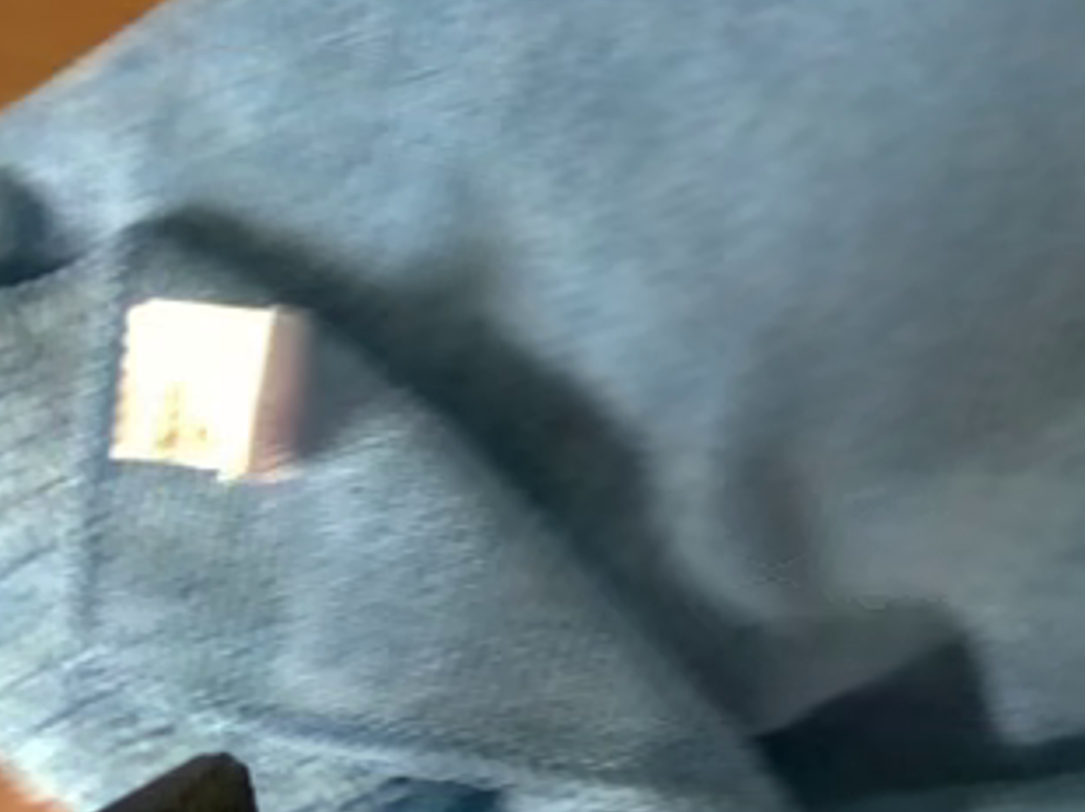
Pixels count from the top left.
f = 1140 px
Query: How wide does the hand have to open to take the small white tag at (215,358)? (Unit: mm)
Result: 24 millimeters
